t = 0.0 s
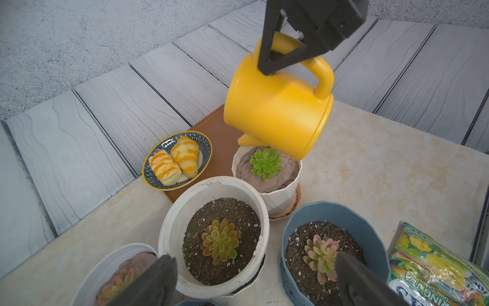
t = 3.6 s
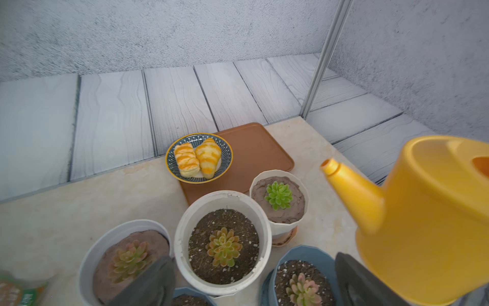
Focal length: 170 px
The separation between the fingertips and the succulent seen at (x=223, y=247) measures 23.3 cm.
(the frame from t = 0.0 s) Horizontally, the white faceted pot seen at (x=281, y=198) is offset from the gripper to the right.
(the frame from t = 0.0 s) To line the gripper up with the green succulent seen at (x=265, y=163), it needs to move 3.0 cm to the right.
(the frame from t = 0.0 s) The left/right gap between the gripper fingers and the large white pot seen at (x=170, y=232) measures 12.4 cm to the left.
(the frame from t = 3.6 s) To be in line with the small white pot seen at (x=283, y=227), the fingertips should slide 6.8 cm to the right.
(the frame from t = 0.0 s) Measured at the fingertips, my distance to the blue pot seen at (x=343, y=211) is 22.7 cm.
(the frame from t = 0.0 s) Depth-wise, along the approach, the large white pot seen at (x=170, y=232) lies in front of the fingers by 12.7 cm.
